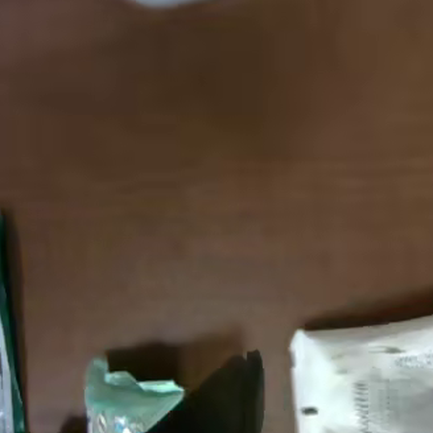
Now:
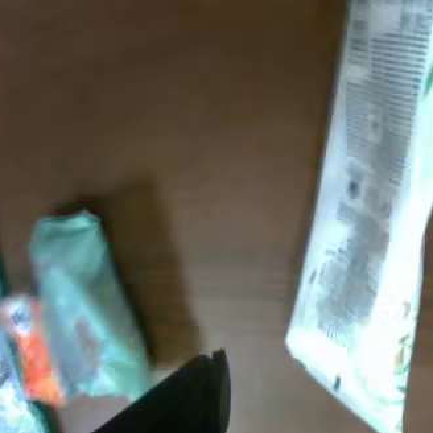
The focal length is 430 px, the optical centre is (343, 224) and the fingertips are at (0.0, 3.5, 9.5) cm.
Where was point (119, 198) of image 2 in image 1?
[194, 348]
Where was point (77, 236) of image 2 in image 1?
[158, 398]
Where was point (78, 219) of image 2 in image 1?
[163, 386]
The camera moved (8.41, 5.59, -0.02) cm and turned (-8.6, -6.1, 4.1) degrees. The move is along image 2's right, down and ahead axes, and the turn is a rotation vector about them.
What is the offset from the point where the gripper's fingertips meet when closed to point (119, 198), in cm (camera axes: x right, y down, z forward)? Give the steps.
Match in image 1: (194, 348)
Lens distortion: small
With the camera's turn undone = (194, 348) rotated by (8.6, 6.1, -4.1) degrees = (254, 286)
Shift in x = 254 - 119 = 135 px
Pixels from centre = 254 - 343 = -89 px
Depth = (focal length * move right - pixels from centre * move ahead) / shift = (430 * 8.41 - (-89) * (-0.02)) / 135 = (3616.3 - 1.78) / 135 = 3614.52 / 135 = 26.8 cm
Right of the camera = (x - centre x) * depth / focal length = (119 - 343) * 26.8 / 430 = -14.0 cm
Down from the camera = (y - centre y) * depth / focal length = (198 - 224) * 26.8 / 430 = -1.6 cm
From the fingertips = (right, down, depth) - fingertips = (-14.0, -1.6, 26.8) - (0.0, 3.5, 9.5) = (-14.0, -5.1, 17.3) cm
Between the fingers? no
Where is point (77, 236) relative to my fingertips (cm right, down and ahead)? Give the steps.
Match in image 1: (158, 398)
Lens distortion: small
With the camera's turn undone = (158, 398) rotated by (8.6, 6.1, -4.1) degrees = (227, 332)
Shift in x = 227 - 77 = 150 px
Pixels from centre = 227 - 343 = -116 px
Depth = (focal length * move right - pixels from centre * move ahead) / shift = (430 * 8.41 - (-116) * (-0.02)) / 150 = (3616.3 - 2.32) / 150 = 3613.98 / 150 = 24.1 cm
Right of the camera ≈ -15.1 cm
Down from the camera ≈ 0.7 cm
From the fingertips = (right, down, depth) - fingertips = (-15.1, 0.7, 24.1) - (0.0, 3.5, 9.5) = (-15.1, -2.8, 14.6) cm
Between the fingers? no
